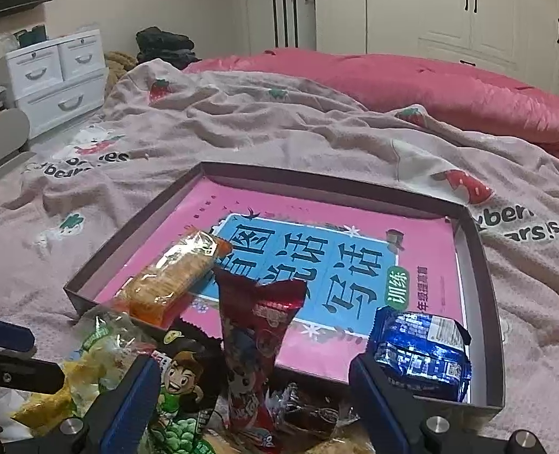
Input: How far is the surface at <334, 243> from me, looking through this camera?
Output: Approx. 293 millimeters
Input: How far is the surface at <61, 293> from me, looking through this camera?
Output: Approx. 229 millimeters
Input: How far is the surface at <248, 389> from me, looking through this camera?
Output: Approx. 127 millimeters
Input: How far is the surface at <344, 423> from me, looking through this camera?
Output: Approx. 151 millimeters
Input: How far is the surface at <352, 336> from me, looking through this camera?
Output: Approx. 210 millimeters
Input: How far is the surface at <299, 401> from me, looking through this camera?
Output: Approx. 146 millimeters
